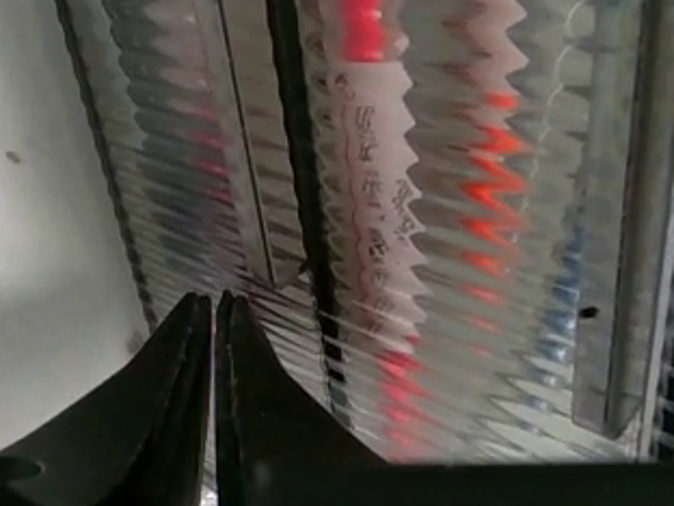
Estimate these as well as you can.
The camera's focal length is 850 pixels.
**The point at 141,312 vs the point at 528,228, which is nearer the lens?**
the point at 528,228

**Tell me which of the point at 463,65 and the point at 206,318 is more distant from the lens.**
the point at 206,318

**The point at 5,344 — depth?**
156 millimeters

**Report the depth value at the point at 644,202.**
96 millimeters

**depth of the point at 571,85**
92 millimeters

